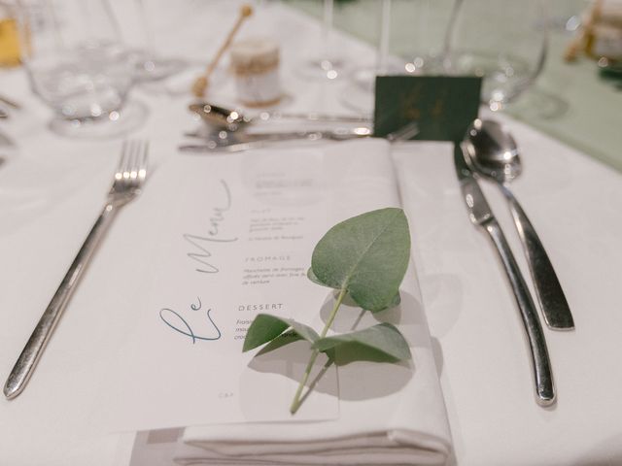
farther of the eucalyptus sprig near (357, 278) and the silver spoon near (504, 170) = silver spoon
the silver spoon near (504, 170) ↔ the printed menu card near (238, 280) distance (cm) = 21.5
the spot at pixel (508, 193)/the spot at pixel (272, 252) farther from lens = spot at pixel (508, 193)
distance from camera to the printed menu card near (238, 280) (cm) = 39.5
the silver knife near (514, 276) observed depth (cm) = 40.9
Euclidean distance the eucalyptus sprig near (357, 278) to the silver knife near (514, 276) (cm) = 10.7
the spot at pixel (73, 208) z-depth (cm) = 48.6
